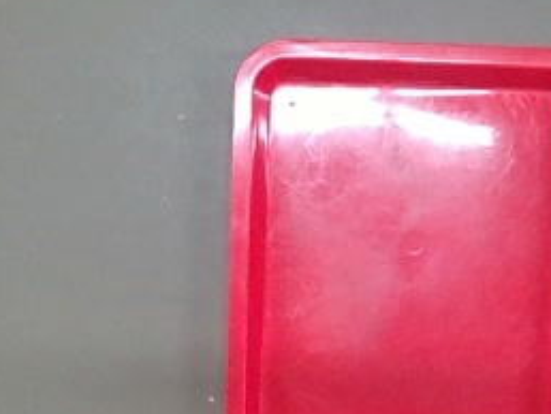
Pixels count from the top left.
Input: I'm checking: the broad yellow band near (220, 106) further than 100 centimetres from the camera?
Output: No broad yellow band in view, so I can't say.
Input: What's the depth to the spot at pixel (351, 387)?
Output: 61.1 centimetres
Input: From the camera, how far is the red tray near (417, 306)?
Output: 60.8 centimetres
